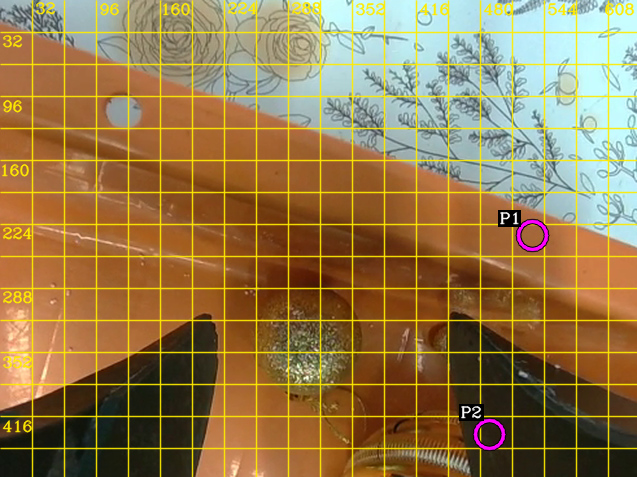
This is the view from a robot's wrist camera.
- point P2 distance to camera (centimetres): 10.5
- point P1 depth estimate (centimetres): 10.1
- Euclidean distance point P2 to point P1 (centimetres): 4.3
